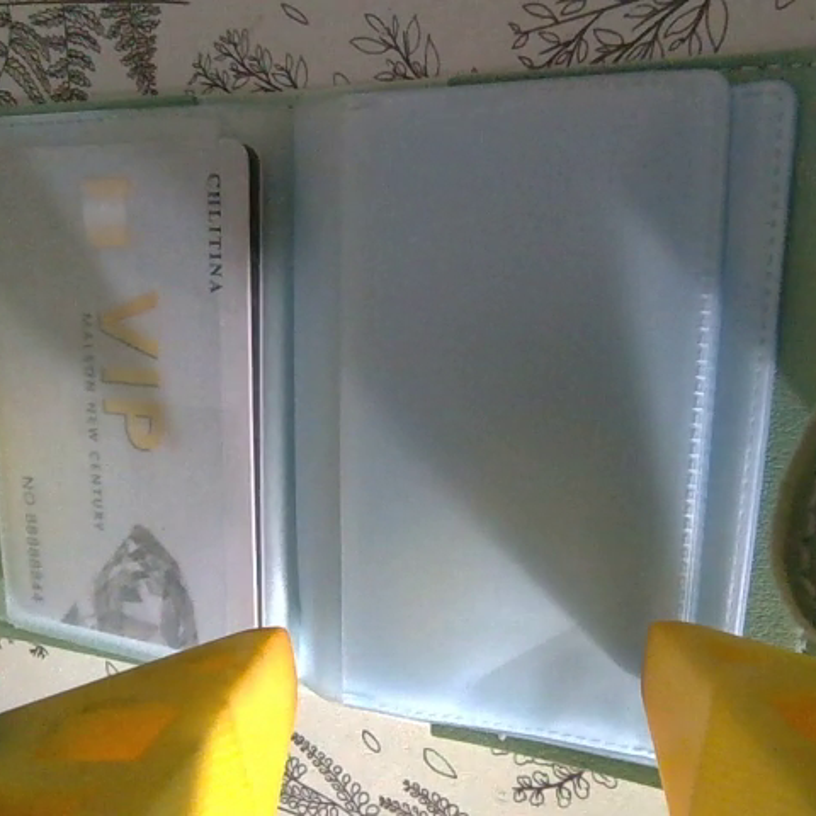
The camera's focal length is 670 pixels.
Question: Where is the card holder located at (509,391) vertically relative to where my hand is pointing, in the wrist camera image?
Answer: Estimate: 3.3 cm up.

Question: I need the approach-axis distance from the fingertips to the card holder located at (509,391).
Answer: 1.8 cm ahead.

